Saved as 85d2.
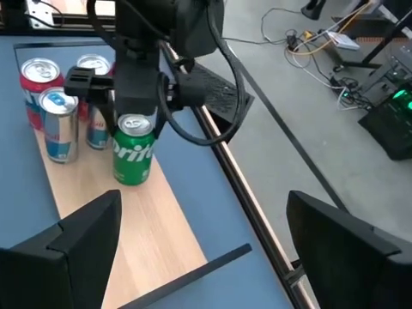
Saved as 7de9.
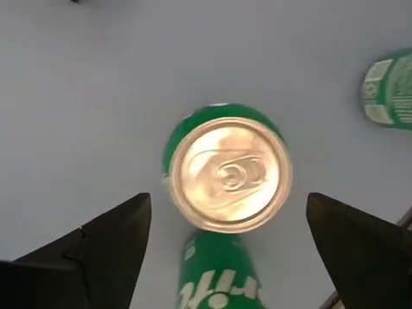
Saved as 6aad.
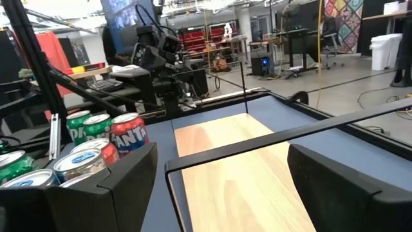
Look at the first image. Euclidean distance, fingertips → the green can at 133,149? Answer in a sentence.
From the end effector fingertips to the green can at 133,149 it is 328 mm.
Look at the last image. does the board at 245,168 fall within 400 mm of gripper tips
Yes
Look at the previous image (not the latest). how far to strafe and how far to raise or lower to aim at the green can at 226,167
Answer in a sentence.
Pointing the fingers straight at the green can at 226,167 calls for a shift of 0 mm to the left and 12 mm up.
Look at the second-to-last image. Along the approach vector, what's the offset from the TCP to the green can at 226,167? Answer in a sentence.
Measured along the approach axis, the fingertips are short of the green can at 226,167 by 10 mm.
